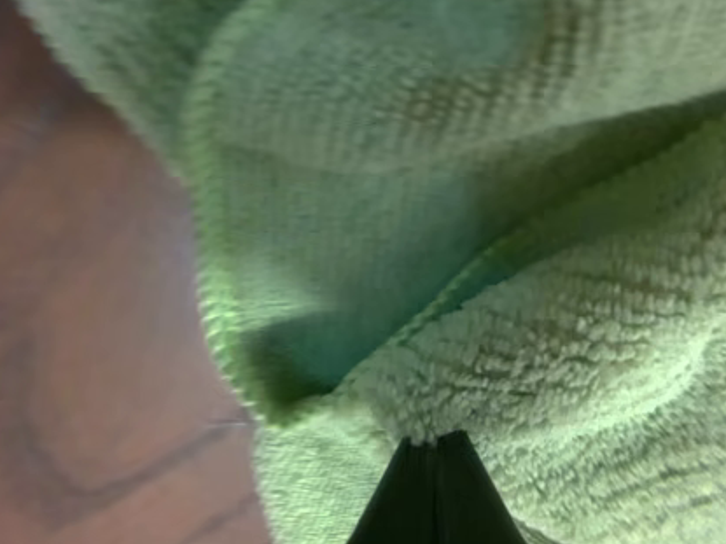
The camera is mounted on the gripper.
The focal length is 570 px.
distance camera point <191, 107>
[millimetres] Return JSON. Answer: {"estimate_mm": 99}
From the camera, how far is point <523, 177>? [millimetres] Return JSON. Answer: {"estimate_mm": 109}
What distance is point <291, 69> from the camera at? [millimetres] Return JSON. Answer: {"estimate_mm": 95}
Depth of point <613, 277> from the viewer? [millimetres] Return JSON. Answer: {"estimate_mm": 101}
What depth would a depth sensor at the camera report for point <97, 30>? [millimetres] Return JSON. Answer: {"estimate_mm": 95}
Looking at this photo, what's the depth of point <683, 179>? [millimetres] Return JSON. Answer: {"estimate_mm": 101}
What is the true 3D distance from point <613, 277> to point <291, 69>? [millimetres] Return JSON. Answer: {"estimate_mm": 68}
